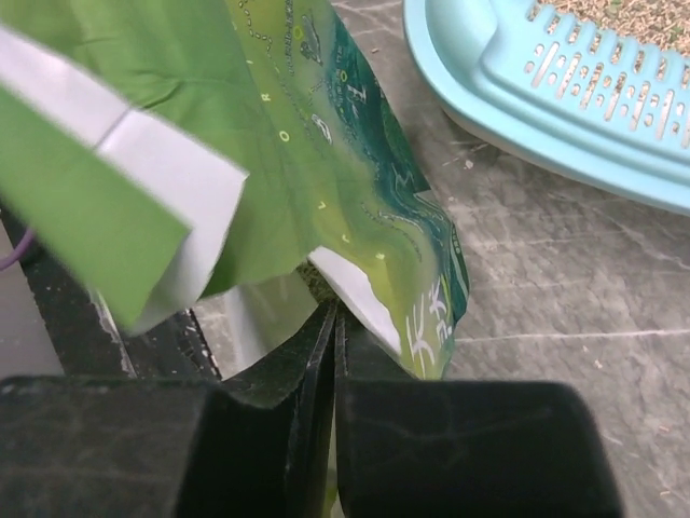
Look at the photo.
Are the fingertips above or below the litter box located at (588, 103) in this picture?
below
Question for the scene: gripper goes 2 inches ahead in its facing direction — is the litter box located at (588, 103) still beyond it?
yes
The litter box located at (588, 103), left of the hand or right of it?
right
